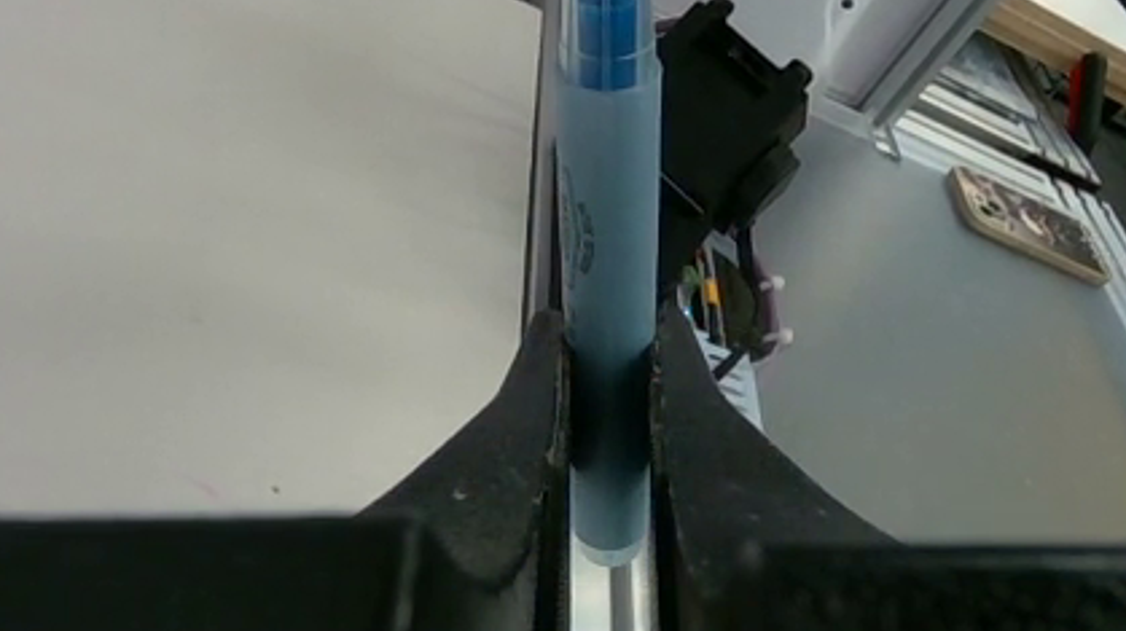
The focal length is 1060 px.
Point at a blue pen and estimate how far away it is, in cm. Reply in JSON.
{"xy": [611, 71], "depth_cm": 10.2}
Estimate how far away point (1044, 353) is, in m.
0.737
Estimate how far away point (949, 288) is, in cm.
73.4
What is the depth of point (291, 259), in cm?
46.1
